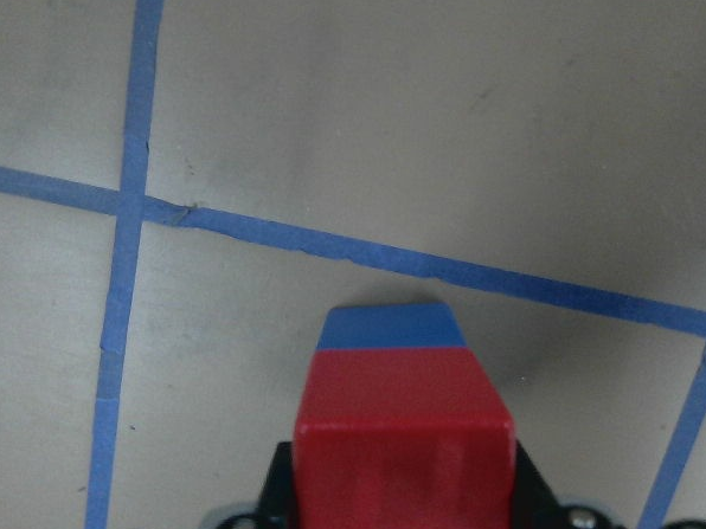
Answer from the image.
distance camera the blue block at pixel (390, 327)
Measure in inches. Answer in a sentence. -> The blue block at pixel (390, 327) appears at a camera distance of 7.3 inches.
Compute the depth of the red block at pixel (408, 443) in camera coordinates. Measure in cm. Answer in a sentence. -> From the lens, the red block at pixel (408, 443) is about 12.0 centimeters away.
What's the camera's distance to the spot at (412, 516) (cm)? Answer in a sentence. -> From the lens, the spot at (412, 516) is about 12.2 centimeters away.
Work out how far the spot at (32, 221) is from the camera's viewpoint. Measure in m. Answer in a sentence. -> From where the picture was taken, the spot at (32, 221) is about 0.219 meters away.
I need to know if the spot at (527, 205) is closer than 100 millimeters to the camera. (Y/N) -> N.
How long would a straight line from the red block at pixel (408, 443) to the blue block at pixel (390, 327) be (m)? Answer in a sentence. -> The vector from the red block at pixel (408, 443) to the blue block at pixel (390, 327) has a length of 0.069 meters.
